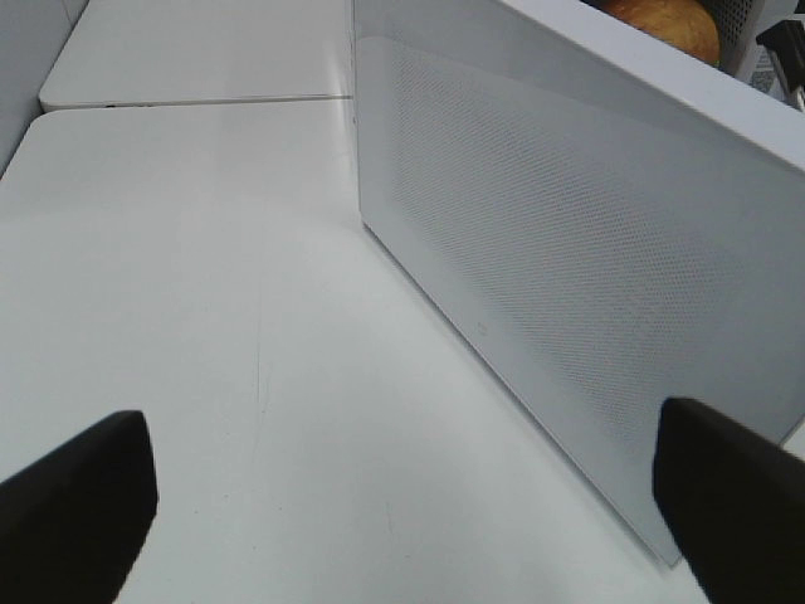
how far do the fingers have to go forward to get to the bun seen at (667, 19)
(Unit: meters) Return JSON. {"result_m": 0.367}
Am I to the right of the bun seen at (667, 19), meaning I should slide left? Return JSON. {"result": false}
